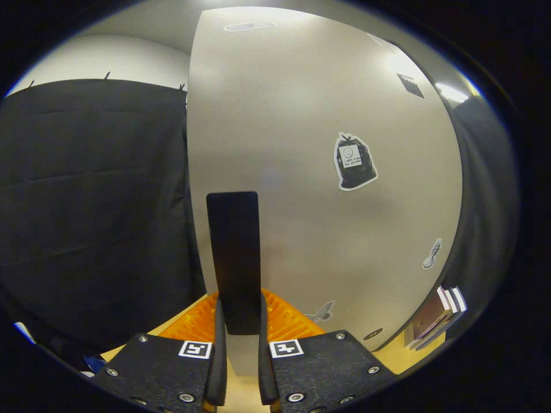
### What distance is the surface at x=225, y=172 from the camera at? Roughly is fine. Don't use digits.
sixteen centimetres

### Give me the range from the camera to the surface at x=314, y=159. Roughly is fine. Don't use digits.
seventeen centimetres

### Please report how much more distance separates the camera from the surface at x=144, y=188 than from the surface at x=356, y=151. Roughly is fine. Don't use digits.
seventy-four centimetres

